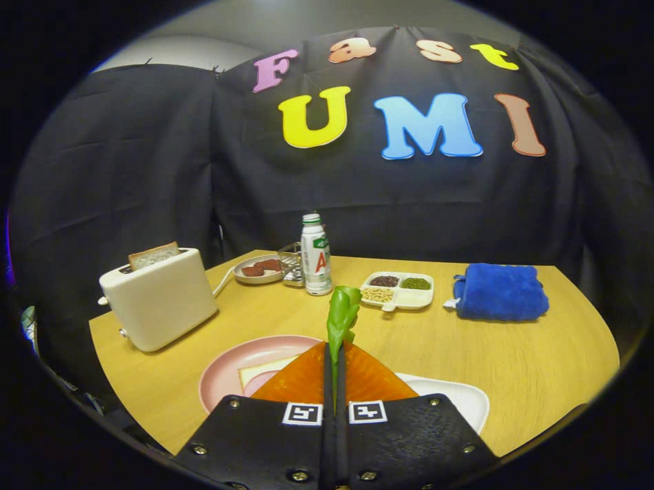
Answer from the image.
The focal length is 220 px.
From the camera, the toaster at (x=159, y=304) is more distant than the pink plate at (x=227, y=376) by 6.7 centimeters.
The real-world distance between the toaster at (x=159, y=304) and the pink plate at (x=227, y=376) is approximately 19.1 centimeters.
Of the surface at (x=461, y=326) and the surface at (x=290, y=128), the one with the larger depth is the surface at (x=290, y=128).
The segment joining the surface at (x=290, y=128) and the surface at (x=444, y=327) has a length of 89.9 centimeters.
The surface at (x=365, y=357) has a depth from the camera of 11.3 centimeters.
